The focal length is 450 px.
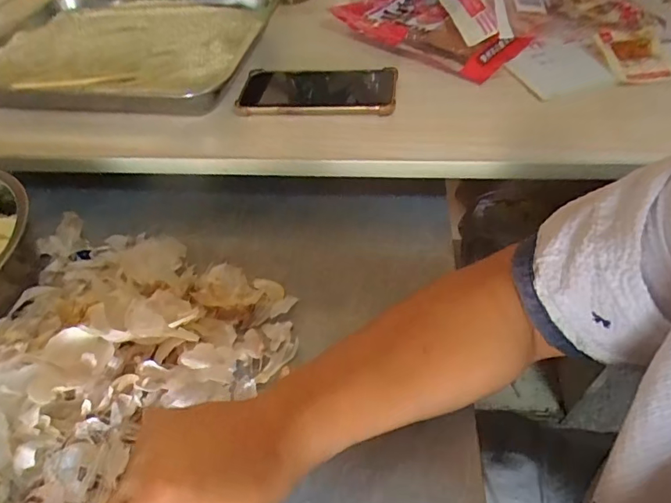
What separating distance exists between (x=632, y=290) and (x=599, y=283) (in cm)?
2.1

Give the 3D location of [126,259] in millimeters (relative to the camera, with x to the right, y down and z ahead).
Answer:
(-184, 7, 400)

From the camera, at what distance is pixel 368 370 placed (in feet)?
0.867

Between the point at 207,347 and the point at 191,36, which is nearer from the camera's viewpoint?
the point at 207,347

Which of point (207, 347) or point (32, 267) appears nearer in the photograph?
point (207, 347)

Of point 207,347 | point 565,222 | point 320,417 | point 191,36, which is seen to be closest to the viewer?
point 320,417

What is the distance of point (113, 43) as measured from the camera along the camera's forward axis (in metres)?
0.576

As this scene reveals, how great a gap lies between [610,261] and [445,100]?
0.956 ft

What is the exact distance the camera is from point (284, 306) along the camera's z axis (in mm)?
387

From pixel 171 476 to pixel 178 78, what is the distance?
415 mm

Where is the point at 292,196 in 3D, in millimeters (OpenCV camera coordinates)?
(-46, -58, 479)

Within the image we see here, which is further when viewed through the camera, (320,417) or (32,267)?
(32,267)

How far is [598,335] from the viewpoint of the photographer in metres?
0.265

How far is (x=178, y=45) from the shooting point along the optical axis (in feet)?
1.814

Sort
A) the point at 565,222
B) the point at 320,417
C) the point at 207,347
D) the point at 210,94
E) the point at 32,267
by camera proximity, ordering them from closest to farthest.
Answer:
the point at 320,417 → the point at 565,222 → the point at 207,347 → the point at 32,267 → the point at 210,94

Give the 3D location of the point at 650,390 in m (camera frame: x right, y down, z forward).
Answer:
(0.152, 0.067, 0.219)

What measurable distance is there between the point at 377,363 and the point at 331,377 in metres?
0.028

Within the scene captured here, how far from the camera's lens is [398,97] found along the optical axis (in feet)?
1.538

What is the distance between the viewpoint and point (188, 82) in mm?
473

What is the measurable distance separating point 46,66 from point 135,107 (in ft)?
0.540

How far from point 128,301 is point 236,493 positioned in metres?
0.195

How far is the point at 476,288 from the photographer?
298 mm

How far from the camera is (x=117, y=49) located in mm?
569
